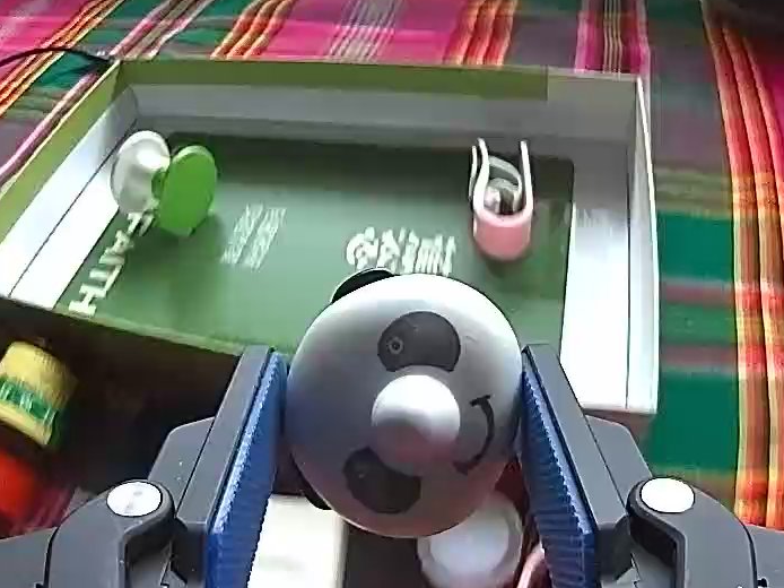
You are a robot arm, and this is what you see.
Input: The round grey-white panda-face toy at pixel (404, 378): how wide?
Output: 38 mm wide.
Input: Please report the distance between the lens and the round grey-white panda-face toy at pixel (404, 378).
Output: Roughly 107 mm.
